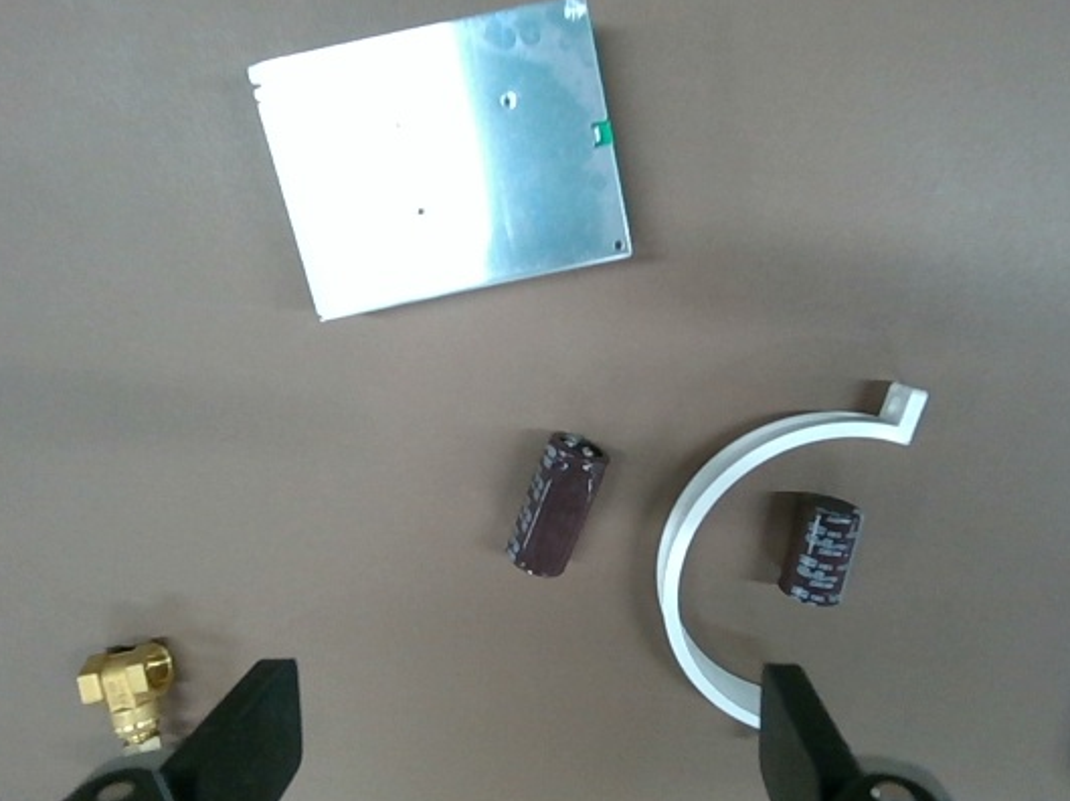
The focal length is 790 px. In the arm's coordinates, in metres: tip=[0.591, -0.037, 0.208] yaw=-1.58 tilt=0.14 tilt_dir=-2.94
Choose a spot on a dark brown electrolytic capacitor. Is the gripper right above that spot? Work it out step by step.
Dark brown electrolytic capacitor: at (569, 472)
Going straight down, the gripper lands at: (542, 450)
Offset right in the image ~ 0.012 m
Offset up in the image ~ -0.008 m
Image right, in the arm's axes = (cos(yaw), sin(yaw)) = (cos(-1.58), sin(-1.58)) = (-0.009, -1.000)
Image up, in the arm's axes = (-sin(yaw), cos(yaw)) = (1.000, -0.009)
Move = offset right * image right + offset up * image up = 0.012 * (-0.009, -1.000) + (-0.008) * (1.000, -0.009) = (-0.008, -0.012) m
New position = tip + move = (0.591, -0.037) + (-0.008, -0.012) = (0.583, -0.049) m
Length of the move = sqrt((-0.008)**2 + (-0.012)**2) = 0.014 m
Lined up (within 0.02 m)? 0.014 < 0.02, so yes
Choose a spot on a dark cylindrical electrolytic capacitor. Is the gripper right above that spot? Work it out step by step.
Dark cylindrical electrolytic capacitor: at (826, 522)
Going straight down, the gripper lands at: (542, 450)
Offset right in the image ~ 0.128 m
Offset up in the image ~ -0.036 m
Image right, in the arm's axes = (cos(yaw), sin(yaw)) = (cos(-1.58), sin(-1.58)) = (-0.009, -1.000)
Image up, in the arm's axes = (-sin(yaw), cos(yaw)) = (1.000, -0.009)
Move = offset right * image right + offset up * image up = 0.128 * (-0.009, -1.000) + (-0.036) * (1.000, -0.009) = (-0.037, -0.128) m
New position = tip + move = (0.591, -0.037) + (-0.037, -0.128) = (0.554, -0.165) m
Length of the move = sqrt((-0.037)**2 + (-0.128)**2) = 0.133 m
Lined up (within 0.02 m)? 0.133 >= 0.02, so no
